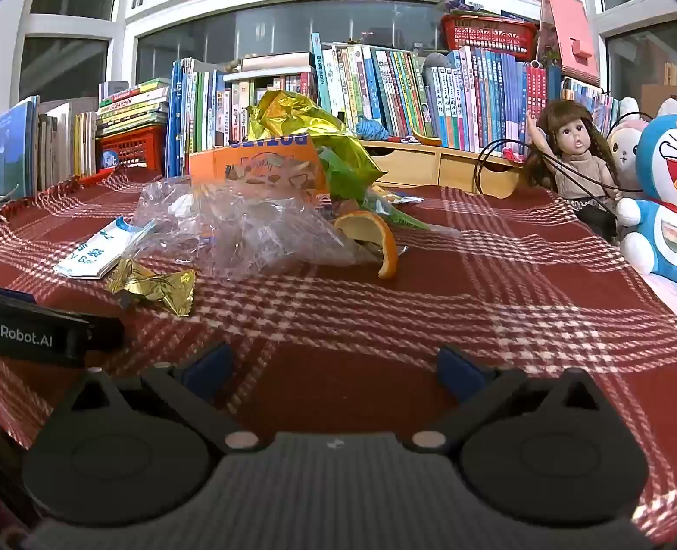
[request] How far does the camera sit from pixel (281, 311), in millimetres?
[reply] 185 millimetres
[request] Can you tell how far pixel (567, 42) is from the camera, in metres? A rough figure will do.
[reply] 0.41 metres
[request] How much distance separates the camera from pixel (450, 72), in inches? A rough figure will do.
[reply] 20 inches
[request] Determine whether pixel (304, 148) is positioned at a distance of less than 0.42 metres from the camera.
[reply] Yes
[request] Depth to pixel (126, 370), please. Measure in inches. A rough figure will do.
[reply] 5 inches
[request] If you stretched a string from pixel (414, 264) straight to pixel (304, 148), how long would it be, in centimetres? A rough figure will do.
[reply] 13 centimetres
